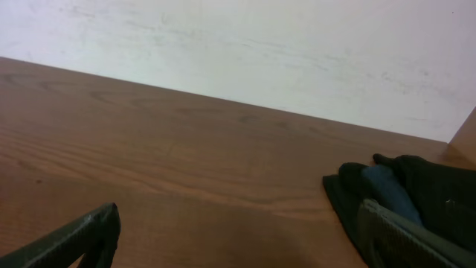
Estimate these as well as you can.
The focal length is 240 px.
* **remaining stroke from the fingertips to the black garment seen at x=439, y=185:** 0.25 meters
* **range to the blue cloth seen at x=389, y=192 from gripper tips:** 0.37 meters
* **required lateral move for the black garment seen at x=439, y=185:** right
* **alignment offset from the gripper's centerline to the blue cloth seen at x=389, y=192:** 0.23 meters right, 0.16 meters down
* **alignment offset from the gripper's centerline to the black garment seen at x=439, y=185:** 0.33 meters right, 0.17 meters down
